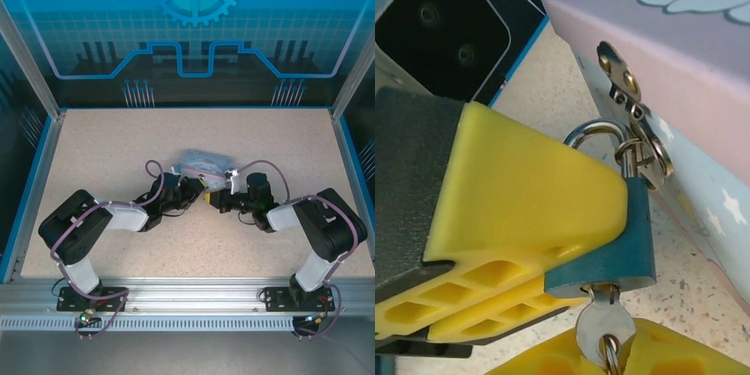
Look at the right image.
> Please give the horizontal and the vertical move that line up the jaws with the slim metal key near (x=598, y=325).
0.5 cm left; 1.5 cm up
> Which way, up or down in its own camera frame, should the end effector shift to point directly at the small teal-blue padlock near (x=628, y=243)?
up
